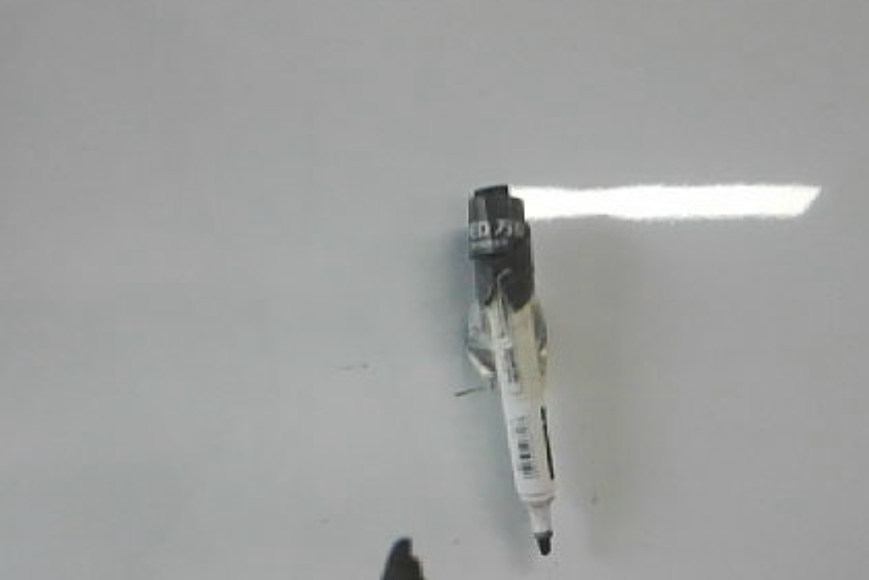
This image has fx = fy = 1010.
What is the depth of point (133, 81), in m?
0.373
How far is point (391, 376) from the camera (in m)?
0.390
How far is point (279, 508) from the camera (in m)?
0.399
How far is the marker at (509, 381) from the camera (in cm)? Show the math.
Real span ≈ 11.1 cm
Endpoints: (497, 186), (516, 491)
Apparent span = √((516 - 497)² + (491 - 186)²) = 306 px
Distance from the camera = focal length · real span / apparent span = 1010 · 11.1 / 306 = 36.6 cm
